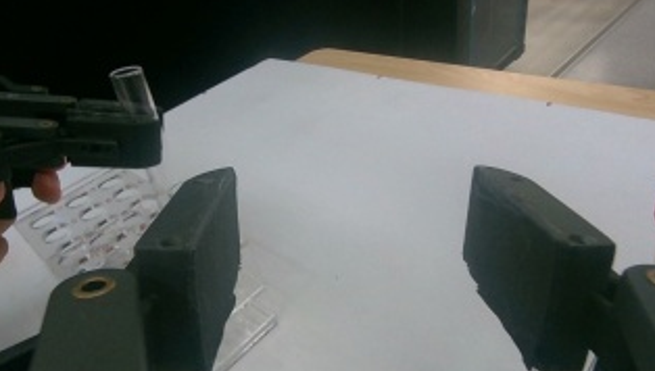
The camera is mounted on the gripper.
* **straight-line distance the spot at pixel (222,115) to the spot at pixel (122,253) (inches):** 13
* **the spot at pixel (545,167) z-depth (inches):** 14
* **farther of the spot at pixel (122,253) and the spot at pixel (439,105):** spot at pixel (439,105)
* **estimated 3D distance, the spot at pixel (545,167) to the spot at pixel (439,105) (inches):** 6
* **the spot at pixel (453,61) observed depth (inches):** 63
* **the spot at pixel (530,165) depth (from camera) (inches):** 14
